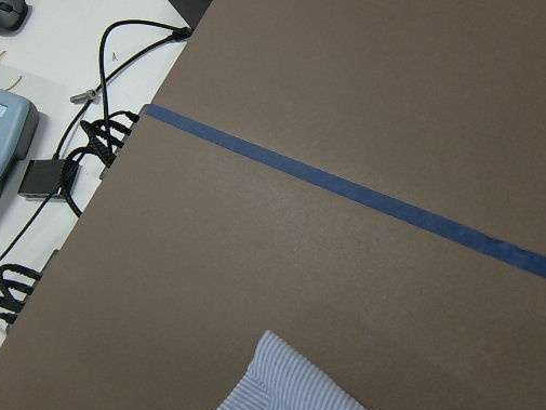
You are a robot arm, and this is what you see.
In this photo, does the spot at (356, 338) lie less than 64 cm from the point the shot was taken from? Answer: yes
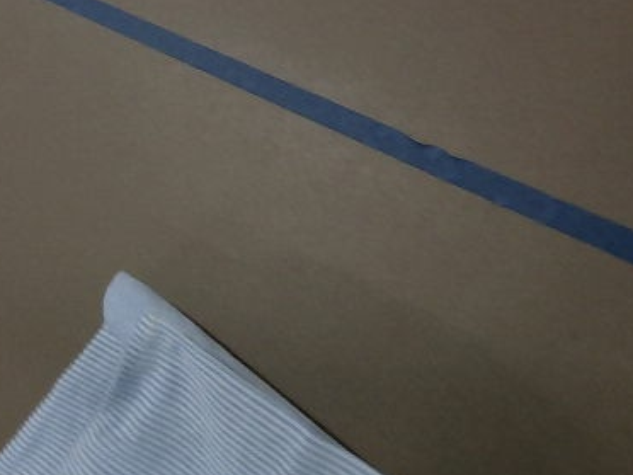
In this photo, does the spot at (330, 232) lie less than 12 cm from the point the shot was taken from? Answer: no
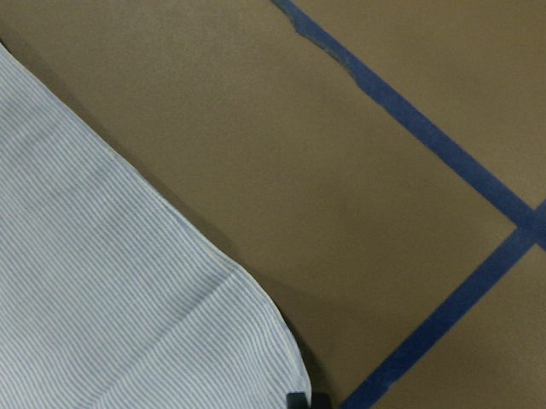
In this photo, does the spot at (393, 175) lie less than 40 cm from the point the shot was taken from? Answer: yes
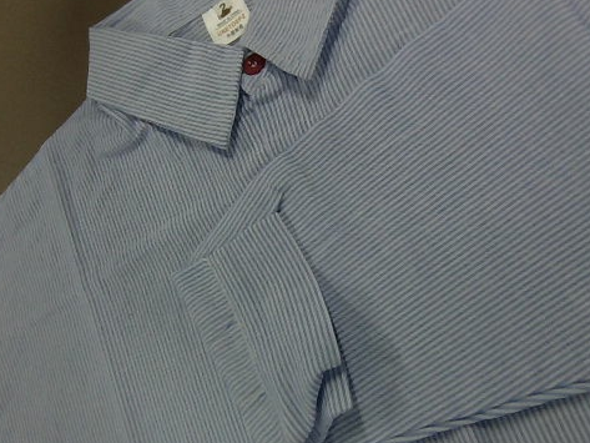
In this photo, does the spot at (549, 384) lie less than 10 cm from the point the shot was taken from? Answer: no
